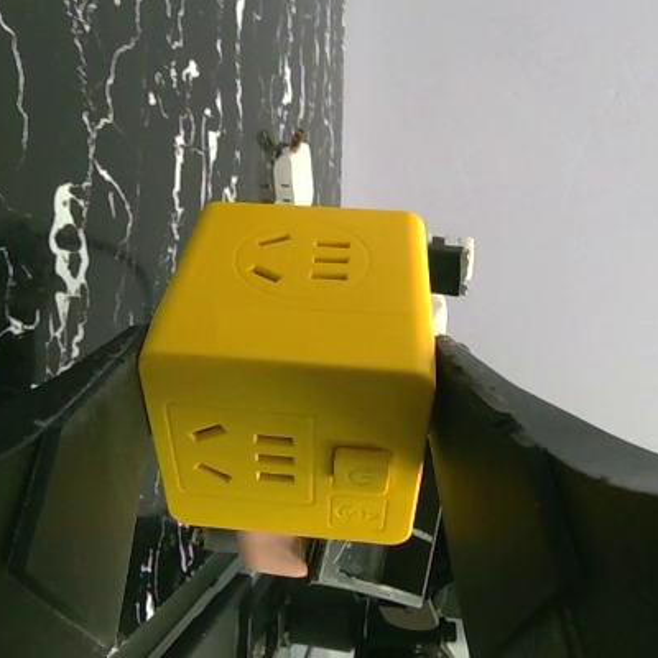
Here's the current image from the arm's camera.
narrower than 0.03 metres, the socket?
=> No
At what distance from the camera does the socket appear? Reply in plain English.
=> 0.119 metres or so.
